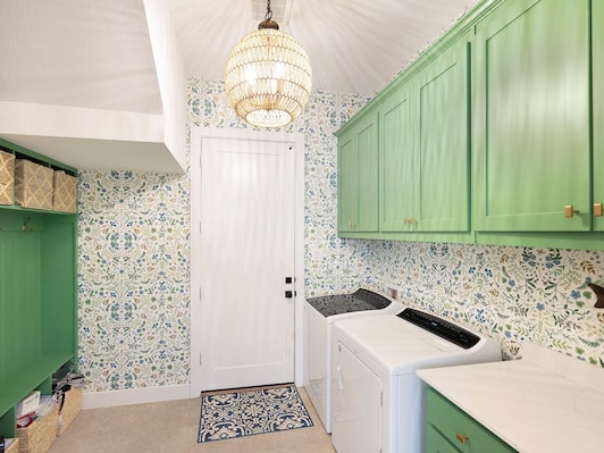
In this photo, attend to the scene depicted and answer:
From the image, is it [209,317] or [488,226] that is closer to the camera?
[488,226]

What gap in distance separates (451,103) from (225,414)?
100 inches

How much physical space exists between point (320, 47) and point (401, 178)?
3.71 ft

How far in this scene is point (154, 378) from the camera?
101 inches

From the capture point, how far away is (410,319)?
213 centimetres

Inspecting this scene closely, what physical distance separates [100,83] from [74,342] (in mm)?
2023

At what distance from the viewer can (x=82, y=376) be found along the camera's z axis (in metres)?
2.41

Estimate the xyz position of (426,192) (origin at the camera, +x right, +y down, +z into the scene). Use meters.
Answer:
(0.64, -0.18, 1.63)

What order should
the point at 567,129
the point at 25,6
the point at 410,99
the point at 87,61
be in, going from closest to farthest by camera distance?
the point at 567,129, the point at 25,6, the point at 87,61, the point at 410,99

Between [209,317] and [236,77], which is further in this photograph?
[209,317]

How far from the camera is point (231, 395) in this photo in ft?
8.66

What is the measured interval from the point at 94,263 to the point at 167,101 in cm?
152

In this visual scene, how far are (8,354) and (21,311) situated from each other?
28 cm

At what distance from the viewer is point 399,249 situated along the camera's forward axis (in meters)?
2.55

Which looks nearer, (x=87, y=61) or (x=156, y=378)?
(x=87, y=61)

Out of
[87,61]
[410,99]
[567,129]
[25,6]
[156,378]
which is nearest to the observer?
[567,129]

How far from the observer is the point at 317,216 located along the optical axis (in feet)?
9.50

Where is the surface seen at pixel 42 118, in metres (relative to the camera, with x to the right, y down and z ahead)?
(-1.36, -0.56, 1.57)

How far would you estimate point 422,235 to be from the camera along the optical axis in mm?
1674

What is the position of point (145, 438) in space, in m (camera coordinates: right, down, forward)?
(-1.08, 1.46, 2.11)

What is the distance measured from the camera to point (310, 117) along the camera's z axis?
2861 mm

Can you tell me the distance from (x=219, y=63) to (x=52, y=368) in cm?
254

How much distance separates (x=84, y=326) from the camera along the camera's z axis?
2.44m
